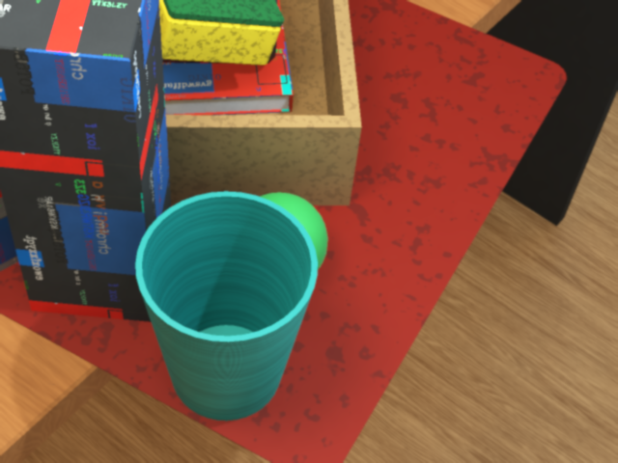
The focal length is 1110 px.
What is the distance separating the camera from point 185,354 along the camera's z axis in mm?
543

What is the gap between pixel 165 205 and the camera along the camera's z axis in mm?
648

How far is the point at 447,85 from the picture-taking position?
77.6cm

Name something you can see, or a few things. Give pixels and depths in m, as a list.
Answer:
- cup [226, 291]: 0.624 m

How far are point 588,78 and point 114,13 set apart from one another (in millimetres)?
941

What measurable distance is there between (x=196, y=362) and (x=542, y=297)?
98.6cm

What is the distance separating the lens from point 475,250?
59.12 inches

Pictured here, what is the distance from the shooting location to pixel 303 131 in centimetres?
64.8

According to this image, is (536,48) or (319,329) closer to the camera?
(319,329)

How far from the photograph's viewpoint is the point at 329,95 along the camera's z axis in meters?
0.735

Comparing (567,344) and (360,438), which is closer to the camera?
(360,438)

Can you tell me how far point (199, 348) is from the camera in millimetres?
530

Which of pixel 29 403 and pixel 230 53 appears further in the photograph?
pixel 230 53

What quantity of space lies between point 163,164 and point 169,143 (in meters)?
0.032

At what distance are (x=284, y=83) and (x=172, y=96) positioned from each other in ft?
0.245

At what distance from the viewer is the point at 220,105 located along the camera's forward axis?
2.419 ft

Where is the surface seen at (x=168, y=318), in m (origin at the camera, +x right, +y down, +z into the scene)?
(-0.066, 0.041, 0.524)

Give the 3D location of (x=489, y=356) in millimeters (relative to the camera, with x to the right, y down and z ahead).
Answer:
(227, 158, 1406)
